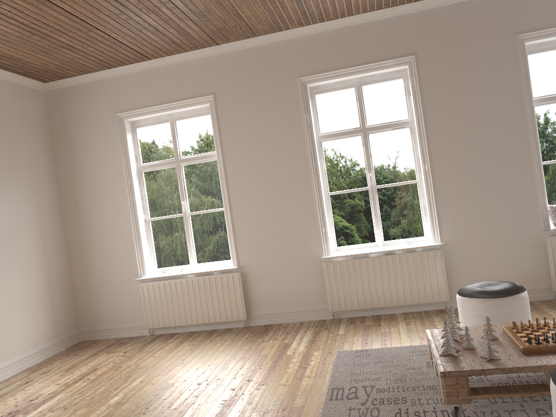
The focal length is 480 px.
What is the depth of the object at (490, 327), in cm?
292.5
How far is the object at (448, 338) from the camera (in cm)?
276.9
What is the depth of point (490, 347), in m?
2.566
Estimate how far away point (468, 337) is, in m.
2.782
